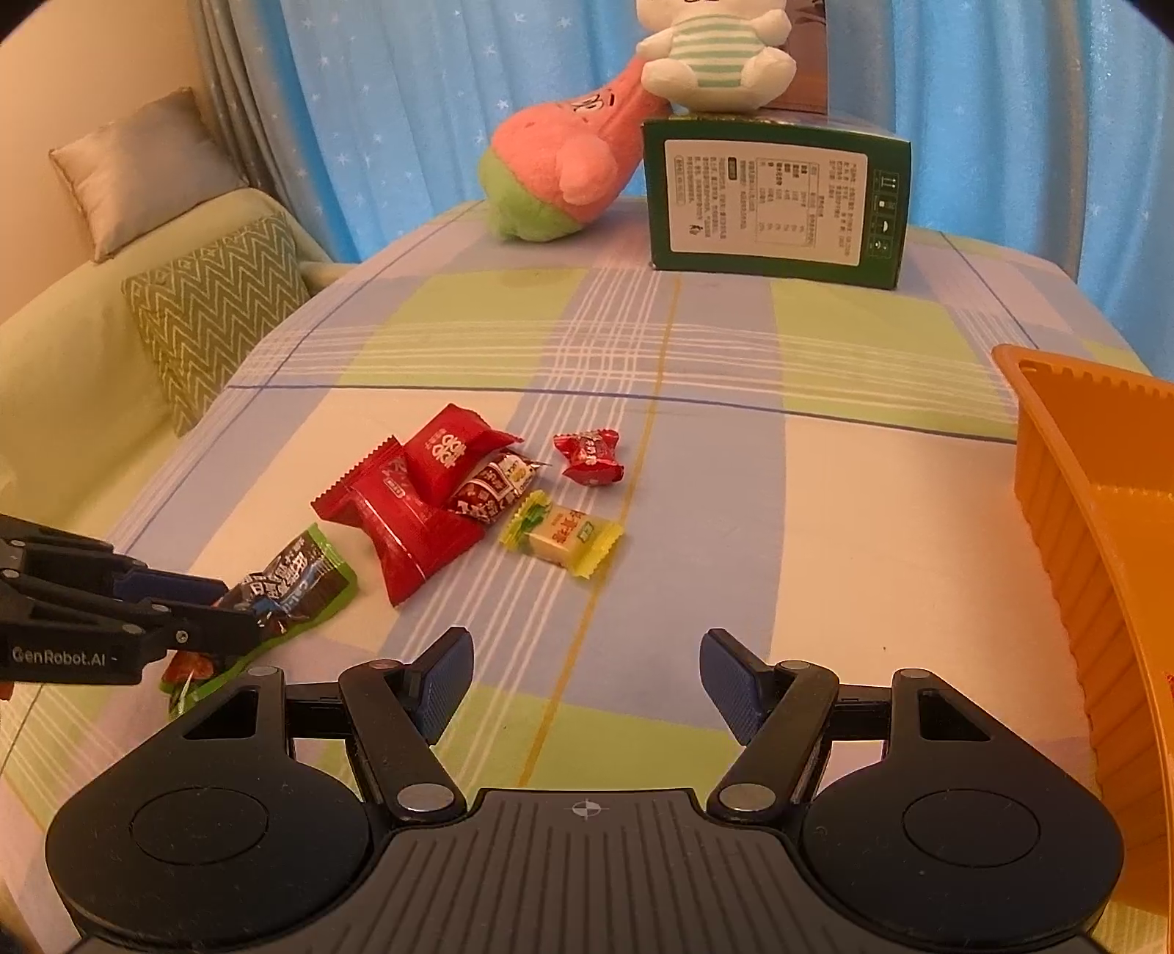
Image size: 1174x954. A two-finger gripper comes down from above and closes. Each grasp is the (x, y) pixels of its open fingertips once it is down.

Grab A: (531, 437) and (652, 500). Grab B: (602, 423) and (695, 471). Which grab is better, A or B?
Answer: A

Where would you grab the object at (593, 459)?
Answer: [[549, 440], [635, 492]]

